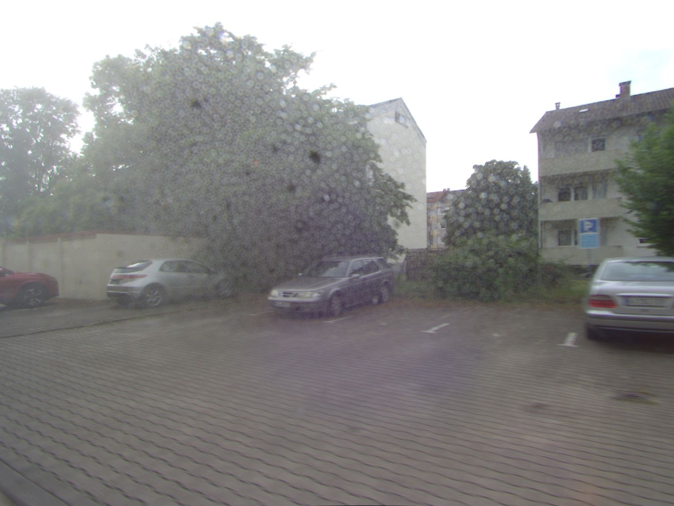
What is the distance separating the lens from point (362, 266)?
39.0 ft

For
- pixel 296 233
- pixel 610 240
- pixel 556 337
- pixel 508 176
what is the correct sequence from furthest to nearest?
pixel 508 176 > pixel 610 240 > pixel 296 233 > pixel 556 337

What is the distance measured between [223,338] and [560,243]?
29.9 meters

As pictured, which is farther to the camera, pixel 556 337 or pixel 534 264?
pixel 534 264

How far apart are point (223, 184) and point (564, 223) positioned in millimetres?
22026

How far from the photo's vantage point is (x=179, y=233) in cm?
1729

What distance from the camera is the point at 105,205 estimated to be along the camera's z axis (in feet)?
69.6

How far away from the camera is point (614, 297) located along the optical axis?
6.09 m

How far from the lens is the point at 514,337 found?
7340mm

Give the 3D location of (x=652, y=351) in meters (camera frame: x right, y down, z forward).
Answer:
(4.98, 1.49, 6.20)

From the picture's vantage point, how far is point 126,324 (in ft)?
33.2

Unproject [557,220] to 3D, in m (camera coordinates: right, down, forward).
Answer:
(13.98, -1.99, 25.42)

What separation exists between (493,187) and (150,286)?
45.9 metres

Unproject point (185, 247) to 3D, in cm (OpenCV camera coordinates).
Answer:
(-622, -22, 1752)

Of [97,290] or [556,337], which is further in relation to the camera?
[97,290]

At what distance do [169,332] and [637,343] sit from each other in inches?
347

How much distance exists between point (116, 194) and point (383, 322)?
1850 centimetres

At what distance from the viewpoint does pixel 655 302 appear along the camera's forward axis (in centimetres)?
582

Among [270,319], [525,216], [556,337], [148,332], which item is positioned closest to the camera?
[556,337]

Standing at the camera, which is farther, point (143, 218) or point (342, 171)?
point (143, 218)

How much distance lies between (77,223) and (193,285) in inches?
575

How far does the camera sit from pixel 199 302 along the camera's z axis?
1384cm

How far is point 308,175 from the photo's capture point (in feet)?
45.2
